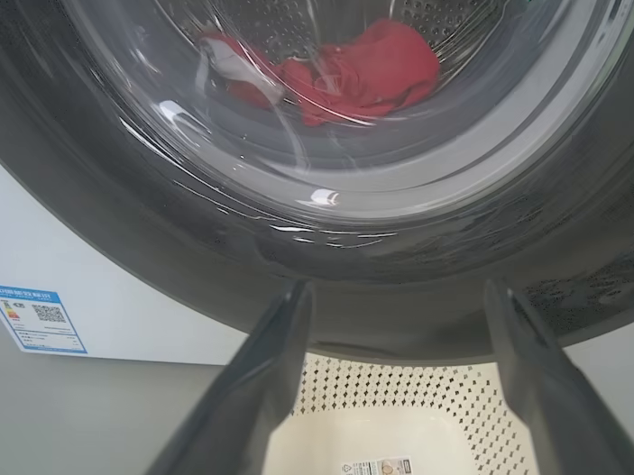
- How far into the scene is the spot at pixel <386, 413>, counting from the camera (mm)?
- 527 millimeters.
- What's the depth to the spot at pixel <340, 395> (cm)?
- 52.0 centimeters.
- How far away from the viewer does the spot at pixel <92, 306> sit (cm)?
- 49.1 centimeters.
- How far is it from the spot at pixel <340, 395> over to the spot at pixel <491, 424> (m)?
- 0.173 meters.
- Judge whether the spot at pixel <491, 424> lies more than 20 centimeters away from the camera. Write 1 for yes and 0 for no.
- 1
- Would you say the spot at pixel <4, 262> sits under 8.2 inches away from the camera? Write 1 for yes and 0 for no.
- 0
